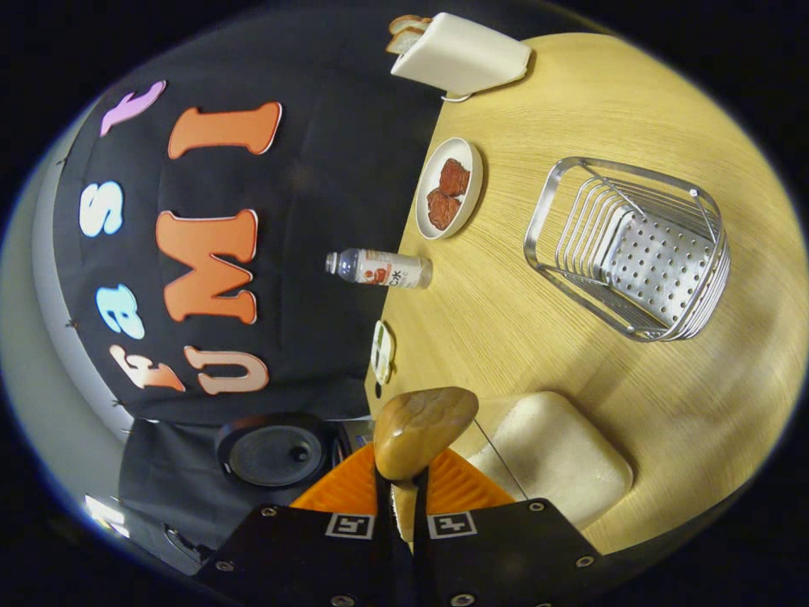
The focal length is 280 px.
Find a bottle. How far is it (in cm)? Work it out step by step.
Location: (359, 265)
Edges: (327, 262), (432, 273)
Apparent span = sqrt((432 - 327)^2 + (273 - 262)^2) = 106 px
True span: about 19.1 cm
Distance from the camera = focal length * true span / apparent span = 280 * 19.1 / 106 = 50.5 cm
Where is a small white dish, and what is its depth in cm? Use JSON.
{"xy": [455, 149], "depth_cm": 39.8}
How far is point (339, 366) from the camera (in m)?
0.990
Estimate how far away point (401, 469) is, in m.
0.095
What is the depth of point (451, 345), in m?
0.462
